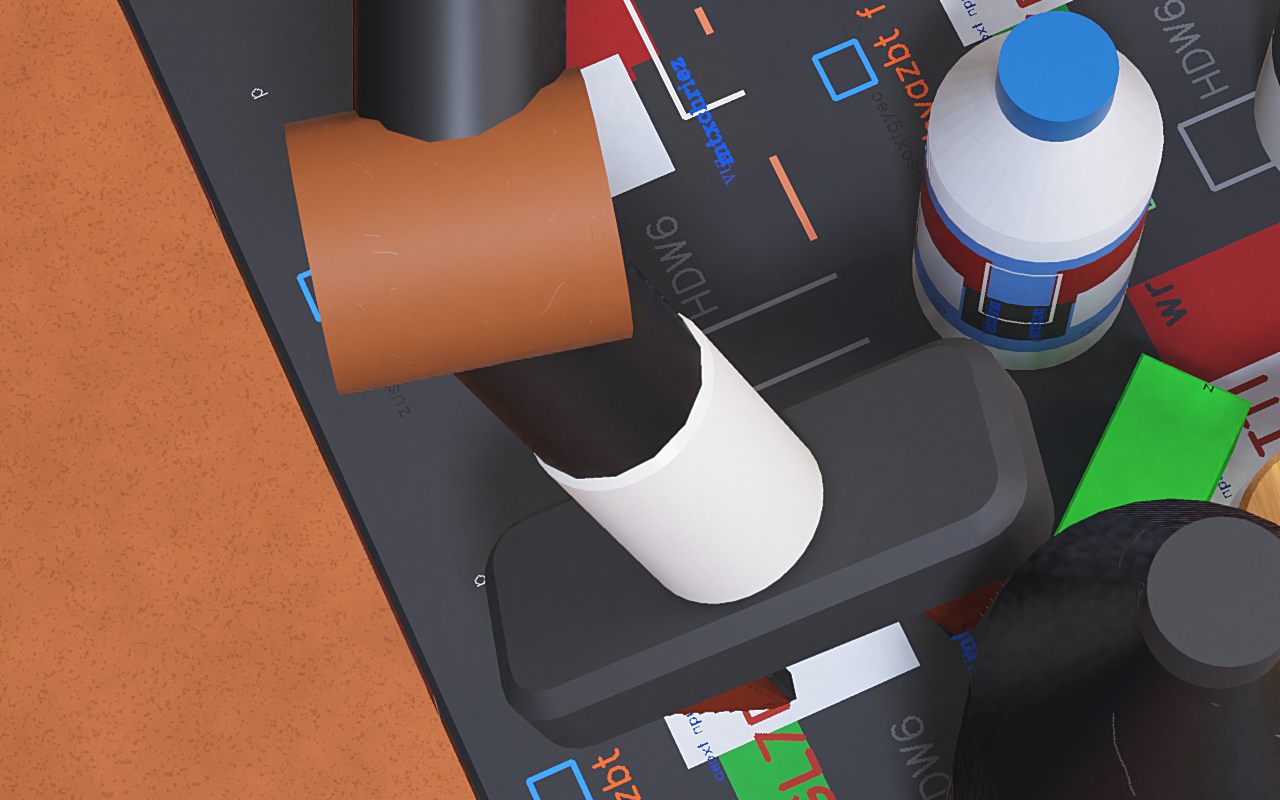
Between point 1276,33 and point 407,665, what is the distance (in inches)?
34.98

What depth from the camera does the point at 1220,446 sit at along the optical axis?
41.43 inches

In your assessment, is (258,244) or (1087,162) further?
(258,244)

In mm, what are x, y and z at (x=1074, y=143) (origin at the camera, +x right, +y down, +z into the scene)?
(109, -64, 995)

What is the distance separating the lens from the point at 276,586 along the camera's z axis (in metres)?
1.908

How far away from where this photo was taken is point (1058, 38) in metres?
0.985

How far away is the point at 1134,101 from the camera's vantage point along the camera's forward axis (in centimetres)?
101.1

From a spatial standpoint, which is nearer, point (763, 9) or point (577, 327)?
point (577, 327)

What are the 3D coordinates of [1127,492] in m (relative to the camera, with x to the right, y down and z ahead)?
(0.129, 0.024, 1.049)

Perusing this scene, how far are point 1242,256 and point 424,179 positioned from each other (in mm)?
391

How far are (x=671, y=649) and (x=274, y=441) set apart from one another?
3.419 feet

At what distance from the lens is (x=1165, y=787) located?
0.796 meters

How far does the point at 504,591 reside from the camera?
93.5 cm

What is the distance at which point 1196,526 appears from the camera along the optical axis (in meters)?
0.764

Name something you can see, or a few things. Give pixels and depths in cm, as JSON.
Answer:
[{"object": "bottle", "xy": [1035, 191], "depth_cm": 100.4}]

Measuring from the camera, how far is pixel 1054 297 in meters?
1.051

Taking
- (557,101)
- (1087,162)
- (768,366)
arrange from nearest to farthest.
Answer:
(557,101), (1087,162), (768,366)

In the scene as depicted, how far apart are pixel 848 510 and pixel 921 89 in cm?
26.1
